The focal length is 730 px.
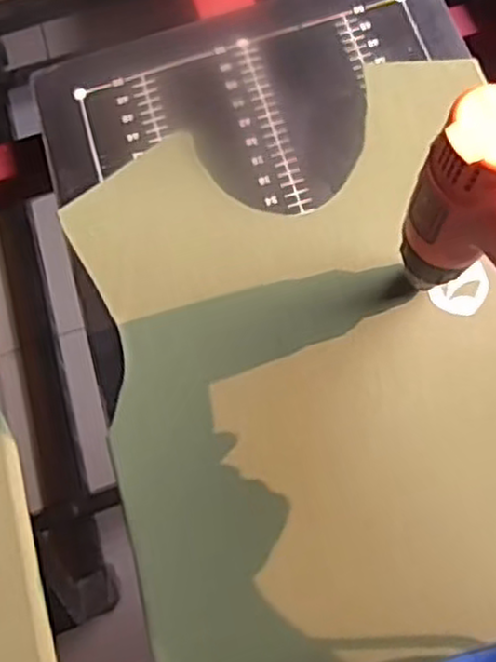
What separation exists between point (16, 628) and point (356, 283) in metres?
0.350

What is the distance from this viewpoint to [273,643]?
562mm

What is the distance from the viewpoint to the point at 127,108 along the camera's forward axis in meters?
0.662

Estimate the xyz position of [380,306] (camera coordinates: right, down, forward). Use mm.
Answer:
(109, -23, 594)

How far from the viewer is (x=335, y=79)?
61.4cm

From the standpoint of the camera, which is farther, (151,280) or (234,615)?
(151,280)

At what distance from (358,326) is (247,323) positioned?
0.301 ft

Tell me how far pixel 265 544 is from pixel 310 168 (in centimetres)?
30.0

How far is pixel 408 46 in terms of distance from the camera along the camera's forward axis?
24.81 inches

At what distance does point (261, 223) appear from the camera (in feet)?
2.043

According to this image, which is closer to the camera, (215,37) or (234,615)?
(234,615)

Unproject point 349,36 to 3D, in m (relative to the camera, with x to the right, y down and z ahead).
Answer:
(0.095, -0.275, 0.636)

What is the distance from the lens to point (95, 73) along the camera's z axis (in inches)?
26.35

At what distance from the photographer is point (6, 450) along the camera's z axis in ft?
2.015

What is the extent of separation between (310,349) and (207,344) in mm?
84

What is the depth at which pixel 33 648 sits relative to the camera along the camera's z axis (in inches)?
22.98

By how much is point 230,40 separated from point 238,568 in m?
0.450

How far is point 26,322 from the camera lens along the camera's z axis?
146.1cm

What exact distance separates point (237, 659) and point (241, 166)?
373 millimetres

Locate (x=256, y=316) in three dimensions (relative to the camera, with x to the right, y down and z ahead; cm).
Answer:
(0.9, -1.6, 61.2)
